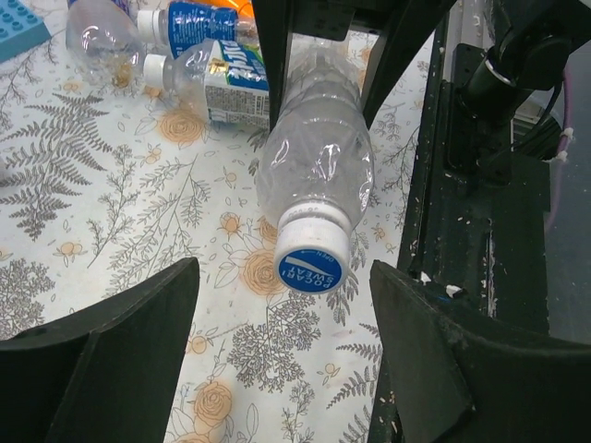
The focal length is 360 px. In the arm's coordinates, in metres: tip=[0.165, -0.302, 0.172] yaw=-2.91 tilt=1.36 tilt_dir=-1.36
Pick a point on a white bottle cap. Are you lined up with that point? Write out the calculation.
White bottle cap: pixel (312, 245)
Where the gripper would land, going straight down: (284, 268)
Error right in the image ≈ 0.008 m
Error up in the image ≈ 0.001 m
Image right, in the arm's axes = (cos(yaw), sin(yaw)) = (cos(-2.91), sin(-2.91)) = (-0.973, -0.230)
Image up, in the arm's axes = (-sin(yaw), cos(yaw)) = (0.230, -0.973)
Move = error right × image right + error up × image up = 0.008 × (-0.973, -0.230) + 0.001 × (0.230, -0.973) = (-0.008, -0.003) m
New position = tip + move = (0.165, -0.302) + (-0.008, -0.003) = (0.157, -0.305) m
Length of the move = √((-0.008)² + (-0.003)²) = 0.009 m
Lined up (within 0.02 m)? 0.009 < 0.02, so yes
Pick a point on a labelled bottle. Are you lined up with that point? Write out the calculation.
Labelled bottle: pixel (179, 27)
Where the gripper would land, going straight down: (284, 268)
Error right in the image ≈ -0.095 m
Error up in the image ≈ 0.269 m
Image right, in the arm's axes = (cos(yaw), sin(yaw)) = (cos(-2.91), sin(-2.91)) = (-0.973, -0.230)
Image up, in the arm's axes = (-sin(yaw), cos(yaw)) = (0.230, -0.973)
Move = error right × image right + error up × image up = -0.095 × (-0.973, -0.230) + 0.269 × (0.230, -0.973) = (0.154, -0.240) m
New position = tip + move = (0.165, -0.302) + (0.154, -0.240) = (0.319, -0.542) m
Length of the move = √(0.154² + (-0.240)²) = 0.285 m
Lined up (within 0.02 m)? 0.285 ≥ 0.02, so no
